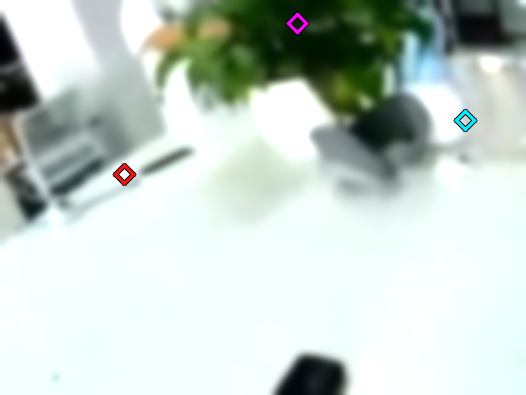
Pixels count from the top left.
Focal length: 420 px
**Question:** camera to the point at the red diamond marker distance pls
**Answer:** 0.896 m.

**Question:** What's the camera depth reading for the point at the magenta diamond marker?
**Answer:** 0.514 m.

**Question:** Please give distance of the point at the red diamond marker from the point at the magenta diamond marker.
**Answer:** 0.542 m.

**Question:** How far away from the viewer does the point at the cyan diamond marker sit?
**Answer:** 0.546 m.

